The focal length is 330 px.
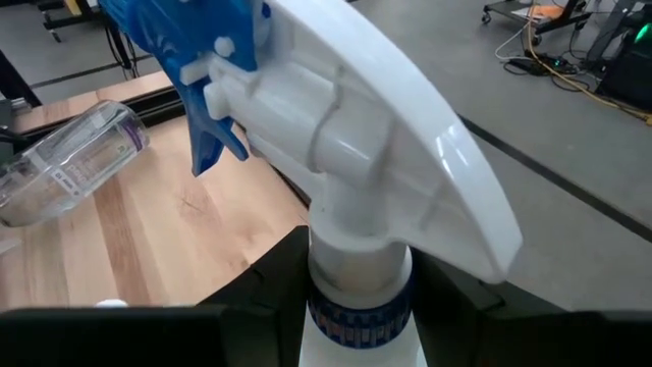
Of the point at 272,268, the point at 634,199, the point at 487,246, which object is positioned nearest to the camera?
the point at 487,246

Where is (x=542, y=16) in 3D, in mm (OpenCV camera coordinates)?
(1762, -1359, 2650)

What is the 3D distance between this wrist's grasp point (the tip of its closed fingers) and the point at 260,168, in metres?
0.383

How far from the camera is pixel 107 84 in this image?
2346 millimetres

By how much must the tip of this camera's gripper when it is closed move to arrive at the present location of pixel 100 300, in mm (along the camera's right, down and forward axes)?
(-248, 104, 235)

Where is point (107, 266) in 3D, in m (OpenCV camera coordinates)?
(-0.248, 0.094, 0.372)

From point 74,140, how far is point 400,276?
49.3 centimetres

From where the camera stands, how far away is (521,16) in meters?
2.718

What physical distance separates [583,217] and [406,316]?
1.821 metres

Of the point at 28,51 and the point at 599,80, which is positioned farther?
the point at 28,51

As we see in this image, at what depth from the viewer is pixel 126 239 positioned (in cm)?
39.6

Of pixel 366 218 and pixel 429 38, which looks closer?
pixel 366 218

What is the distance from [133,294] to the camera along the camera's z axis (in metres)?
0.348

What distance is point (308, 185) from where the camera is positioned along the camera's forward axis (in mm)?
70

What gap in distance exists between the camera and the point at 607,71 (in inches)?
83.85

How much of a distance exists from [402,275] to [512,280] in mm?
1440

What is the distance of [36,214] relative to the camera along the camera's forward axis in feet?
1.278

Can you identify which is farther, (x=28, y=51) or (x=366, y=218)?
(x=28, y=51)

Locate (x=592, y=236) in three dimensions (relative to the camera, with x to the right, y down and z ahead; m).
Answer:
(1.161, 0.225, 1.419)

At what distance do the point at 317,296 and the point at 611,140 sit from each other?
2438 millimetres

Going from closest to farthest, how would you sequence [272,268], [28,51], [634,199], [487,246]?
1. [487,246]
2. [272,268]
3. [634,199]
4. [28,51]

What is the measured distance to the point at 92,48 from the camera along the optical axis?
2.700 metres

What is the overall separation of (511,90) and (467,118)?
0.519m

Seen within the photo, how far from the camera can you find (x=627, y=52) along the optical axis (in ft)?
6.594

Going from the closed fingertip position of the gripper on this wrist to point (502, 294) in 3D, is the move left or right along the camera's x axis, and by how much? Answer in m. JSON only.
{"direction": "right", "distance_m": 0.023}

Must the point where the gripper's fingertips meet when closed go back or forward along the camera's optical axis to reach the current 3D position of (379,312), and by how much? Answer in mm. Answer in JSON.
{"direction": "back", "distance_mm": 30}

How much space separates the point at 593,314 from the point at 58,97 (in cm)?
292.6
